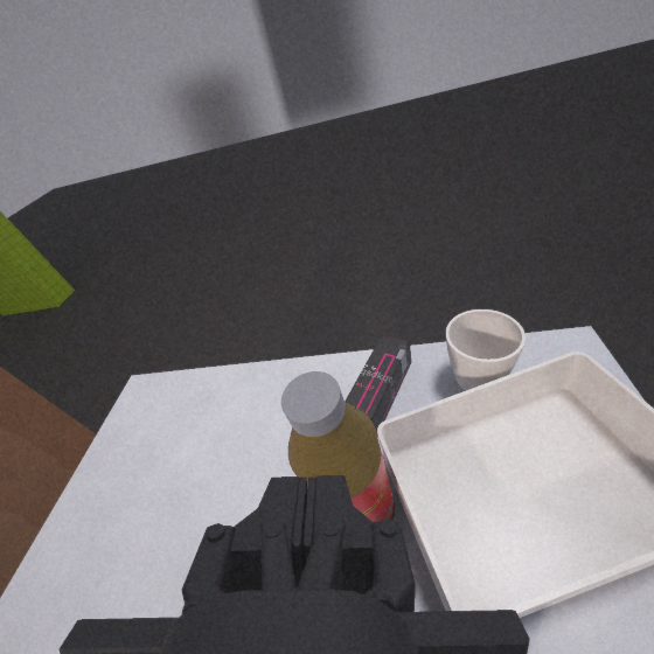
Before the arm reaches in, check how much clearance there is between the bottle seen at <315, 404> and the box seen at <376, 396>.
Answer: 3.3 cm.
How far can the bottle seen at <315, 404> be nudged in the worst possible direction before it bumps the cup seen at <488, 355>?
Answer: 10.8 cm.
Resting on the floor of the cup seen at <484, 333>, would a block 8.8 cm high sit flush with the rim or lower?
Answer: No.
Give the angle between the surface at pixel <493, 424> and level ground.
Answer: 0 deg.
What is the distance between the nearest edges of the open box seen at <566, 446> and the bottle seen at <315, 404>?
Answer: 0.5 cm.
